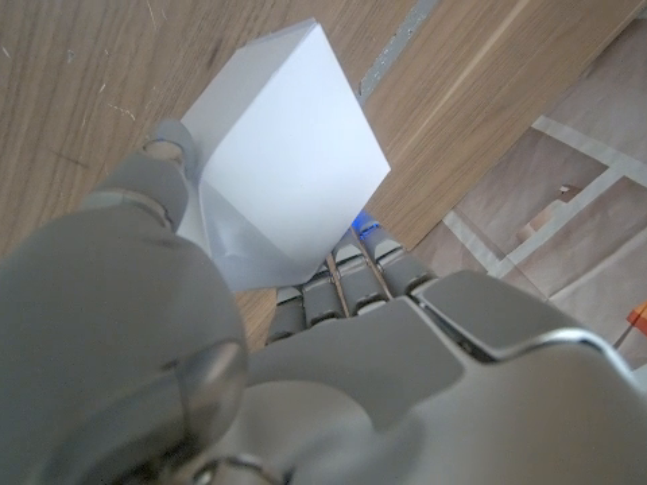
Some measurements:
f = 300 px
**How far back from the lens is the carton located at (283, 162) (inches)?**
Approx. 4.7 in

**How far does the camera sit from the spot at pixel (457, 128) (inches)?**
Approx. 15.3 in

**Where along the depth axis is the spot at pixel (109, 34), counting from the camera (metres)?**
Approx. 0.210 m

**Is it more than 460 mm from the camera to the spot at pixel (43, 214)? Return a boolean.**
False

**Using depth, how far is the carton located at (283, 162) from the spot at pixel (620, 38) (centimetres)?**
Approx. 51.0 cm

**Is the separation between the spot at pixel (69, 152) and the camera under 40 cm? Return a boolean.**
True

